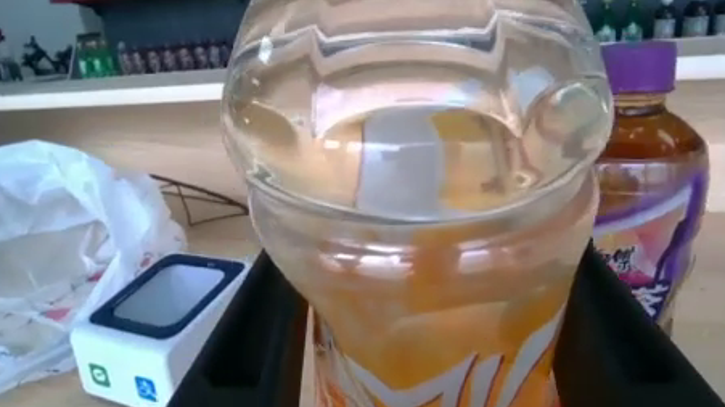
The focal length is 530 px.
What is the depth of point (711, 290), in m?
0.442
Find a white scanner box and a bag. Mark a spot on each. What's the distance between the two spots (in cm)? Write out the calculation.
White scanner box: pixel (139, 341), depth ~ 35.5 cm
Bag: pixel (28, 230), depth ~ 62.5 cm
Difference across the image ~ 27.3 cm
Depth difference = 62.5 - 35.5 = 27.0 cm
Straight-line distance = sqrt(difference across the image**2 + depth difference**2) = sqrt(27.3**2 + 27.0**2) = 38.4 cm
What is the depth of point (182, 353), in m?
0.354
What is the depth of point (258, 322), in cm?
9.4
